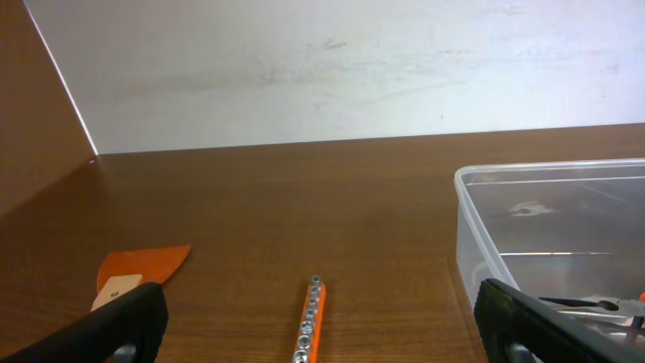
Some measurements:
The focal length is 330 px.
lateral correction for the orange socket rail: 0.7 cm left
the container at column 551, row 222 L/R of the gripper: Right
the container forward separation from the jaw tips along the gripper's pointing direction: 19.6 cm
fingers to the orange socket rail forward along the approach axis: 13.3 cm
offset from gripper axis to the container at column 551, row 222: 22.2 cm right; 10.1 cm down
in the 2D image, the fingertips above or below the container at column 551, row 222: Below
